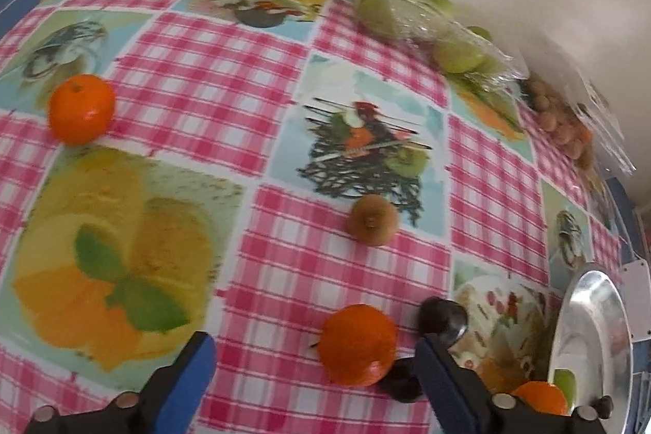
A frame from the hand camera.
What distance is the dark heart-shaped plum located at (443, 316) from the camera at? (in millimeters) 144 mm.
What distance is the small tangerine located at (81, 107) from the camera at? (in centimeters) 11.0 cm.
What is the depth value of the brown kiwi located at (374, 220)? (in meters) 0.147 m.
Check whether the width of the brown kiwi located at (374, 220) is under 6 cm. Yes.
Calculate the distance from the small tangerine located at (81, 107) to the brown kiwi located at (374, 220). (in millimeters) 154 mm.
